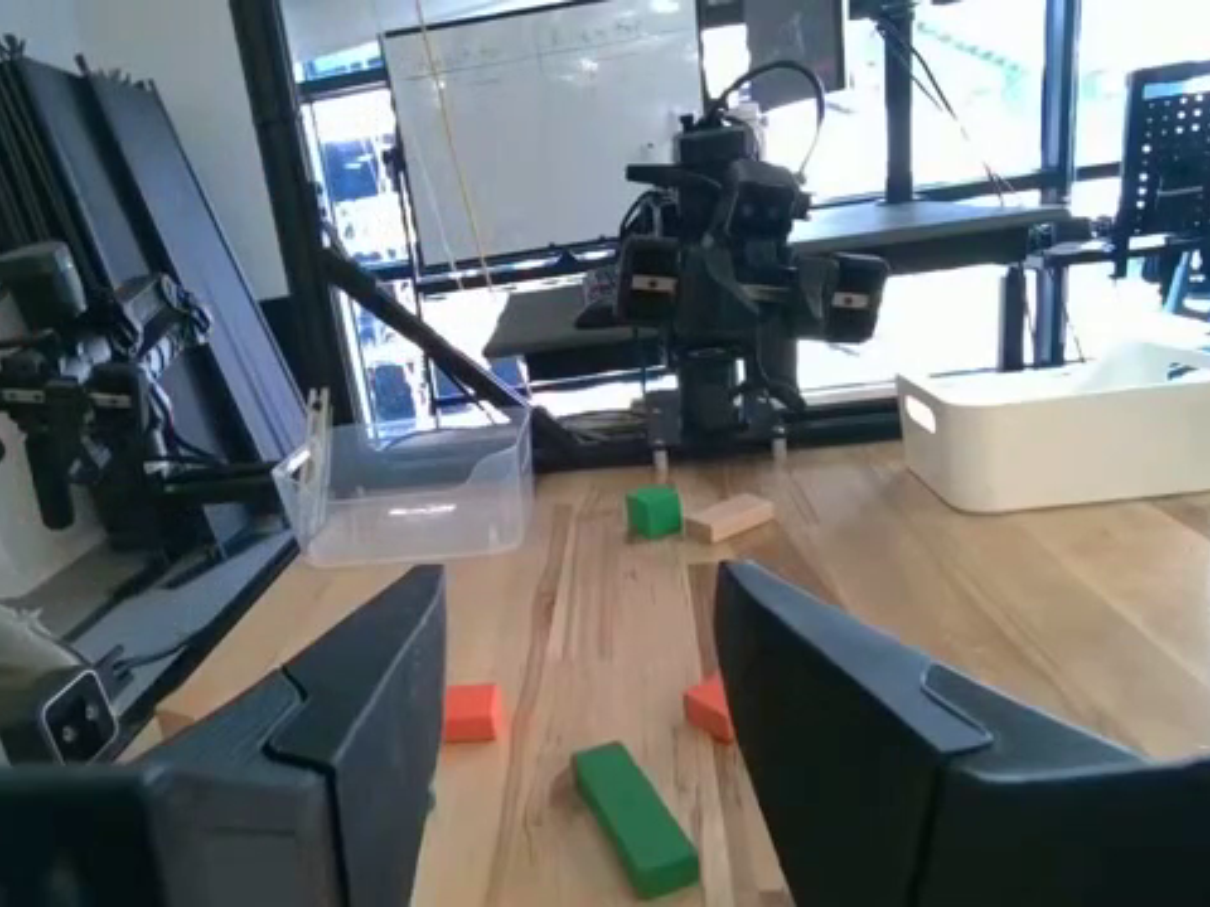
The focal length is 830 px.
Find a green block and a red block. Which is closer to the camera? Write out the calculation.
Green block: at (623, 797), depth: about 34.2 cm
Red block: at (472, 701), depth: about 42.1 cm
Comparison: 34.2 < 42.1
Closer to the camera: green block
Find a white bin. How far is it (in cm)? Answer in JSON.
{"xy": [1110, 429], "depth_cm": 54.6}
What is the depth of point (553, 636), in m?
0.502
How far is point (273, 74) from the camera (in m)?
0.708
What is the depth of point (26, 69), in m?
2.391
